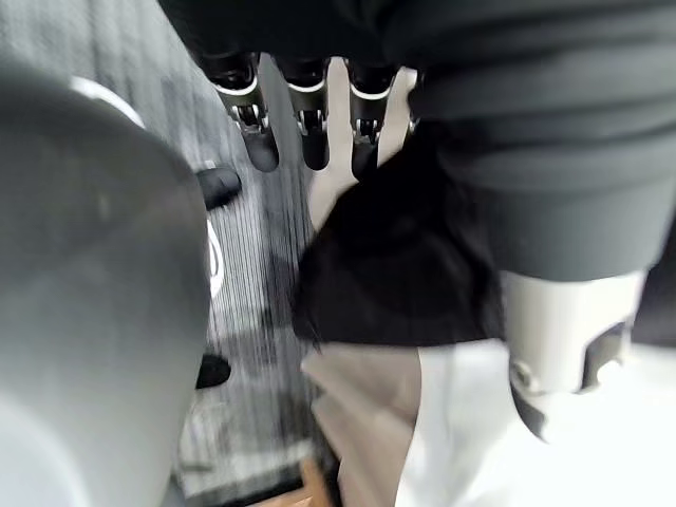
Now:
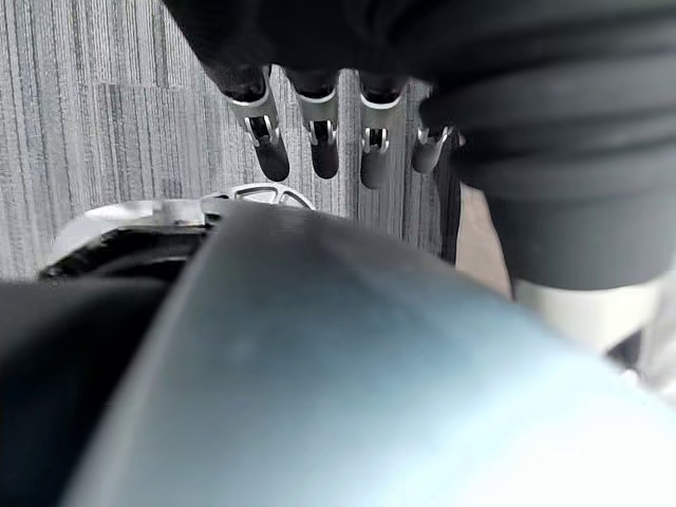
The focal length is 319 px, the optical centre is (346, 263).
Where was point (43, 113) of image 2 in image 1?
out of view
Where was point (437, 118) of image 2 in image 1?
on the gripper
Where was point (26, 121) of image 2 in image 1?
out of view
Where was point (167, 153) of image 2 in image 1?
hidden
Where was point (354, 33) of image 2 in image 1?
on the gripper
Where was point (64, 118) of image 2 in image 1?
out of view
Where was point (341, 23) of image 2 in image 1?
on the gripper
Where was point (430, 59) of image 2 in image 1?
on the gripper
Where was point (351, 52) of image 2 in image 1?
on the gripper
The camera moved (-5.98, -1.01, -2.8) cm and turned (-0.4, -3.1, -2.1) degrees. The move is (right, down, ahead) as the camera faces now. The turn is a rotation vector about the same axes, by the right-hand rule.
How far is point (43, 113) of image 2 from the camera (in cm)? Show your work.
Same point in image 1: out of view, so can't triangulate
Depth by eye ≈ 52.3 cm
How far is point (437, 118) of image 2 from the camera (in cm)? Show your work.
Same point in image 1: it moves with the camera, so can't triangulate
Depth by eye ≈ 6.1 cm
